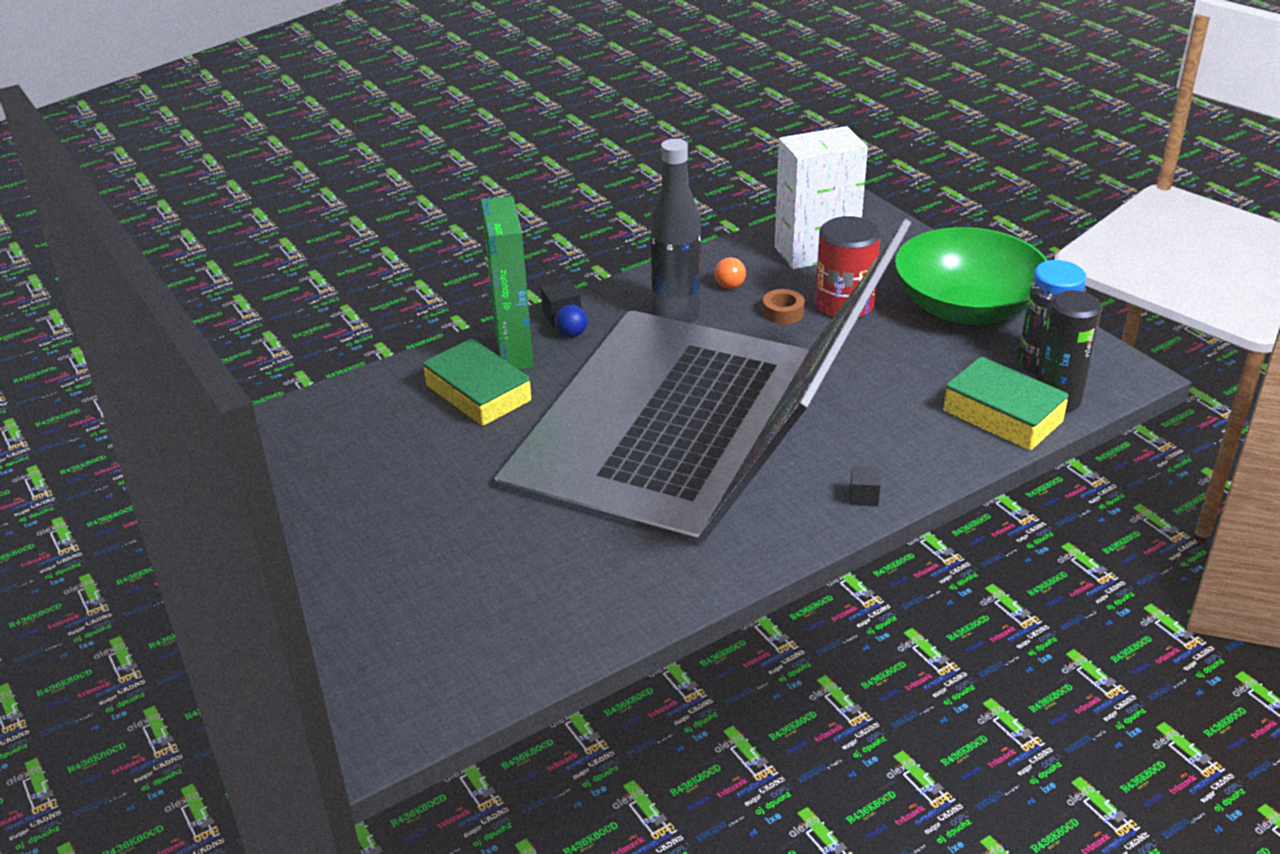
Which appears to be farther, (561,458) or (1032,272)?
(1032,272)

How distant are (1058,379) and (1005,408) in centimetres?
7.7

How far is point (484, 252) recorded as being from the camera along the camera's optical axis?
3.591 metres

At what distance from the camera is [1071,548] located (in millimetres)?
2663

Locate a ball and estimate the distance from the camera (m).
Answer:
(571, 321), 1.686 m

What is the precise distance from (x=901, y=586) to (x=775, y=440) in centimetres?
138.2

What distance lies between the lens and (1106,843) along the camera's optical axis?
214.1 centimetres

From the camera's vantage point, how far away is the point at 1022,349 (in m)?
1.626

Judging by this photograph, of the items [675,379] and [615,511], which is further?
[675,379]

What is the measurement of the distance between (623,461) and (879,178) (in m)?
2.558

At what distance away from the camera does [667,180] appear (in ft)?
5.329

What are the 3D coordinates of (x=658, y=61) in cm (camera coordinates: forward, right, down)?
(452.5, 6.0, -118.8)

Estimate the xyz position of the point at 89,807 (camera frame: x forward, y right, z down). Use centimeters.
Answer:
(224.0, -88.6, 61.2)

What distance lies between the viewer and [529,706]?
124.8 centimetres

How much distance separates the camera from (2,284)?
11.555ft

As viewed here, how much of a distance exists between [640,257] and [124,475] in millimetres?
2128

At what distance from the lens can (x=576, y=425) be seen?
1.553 m

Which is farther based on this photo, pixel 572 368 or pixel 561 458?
pixel 572 368
